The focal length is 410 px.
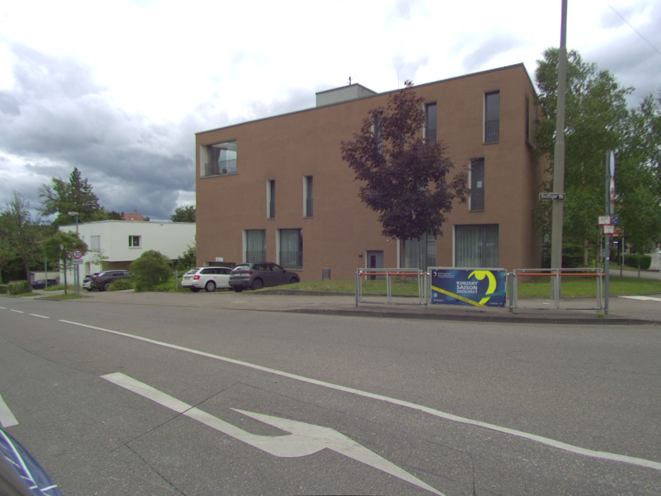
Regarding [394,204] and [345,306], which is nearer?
[345,306]

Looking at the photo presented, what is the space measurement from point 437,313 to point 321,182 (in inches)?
646

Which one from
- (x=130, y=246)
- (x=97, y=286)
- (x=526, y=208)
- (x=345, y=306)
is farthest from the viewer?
(x=130, y=246)

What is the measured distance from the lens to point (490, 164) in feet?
64.4

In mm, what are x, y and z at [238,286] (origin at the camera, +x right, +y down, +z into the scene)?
(-4718, 1925, 21398)

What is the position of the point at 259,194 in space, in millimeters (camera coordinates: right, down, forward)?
(-4824, -3564, 28149)

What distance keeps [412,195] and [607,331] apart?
339 inches

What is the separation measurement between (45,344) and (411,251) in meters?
17.6

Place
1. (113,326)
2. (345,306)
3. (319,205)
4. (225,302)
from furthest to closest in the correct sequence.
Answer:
(319,205), (225,302), (345,306), (113,326)

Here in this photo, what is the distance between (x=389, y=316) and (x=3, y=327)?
10.8 m

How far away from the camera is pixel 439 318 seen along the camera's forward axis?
32.7 feet

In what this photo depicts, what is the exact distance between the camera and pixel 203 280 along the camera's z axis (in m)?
23.8

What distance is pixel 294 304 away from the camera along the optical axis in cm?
1414

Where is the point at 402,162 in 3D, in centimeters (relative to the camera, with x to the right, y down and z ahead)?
(271, -312, 1540)

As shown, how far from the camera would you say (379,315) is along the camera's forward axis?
10707 mm

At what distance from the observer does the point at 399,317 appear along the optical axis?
10.5m

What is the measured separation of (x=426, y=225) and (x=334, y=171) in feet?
33.8

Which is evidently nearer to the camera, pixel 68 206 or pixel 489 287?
pixel 489 287

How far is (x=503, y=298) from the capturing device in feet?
32.2

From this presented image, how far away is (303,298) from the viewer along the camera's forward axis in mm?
16213

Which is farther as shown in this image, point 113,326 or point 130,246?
point 130,246

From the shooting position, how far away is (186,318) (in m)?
12.6

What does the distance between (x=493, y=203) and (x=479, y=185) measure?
4.29 feet
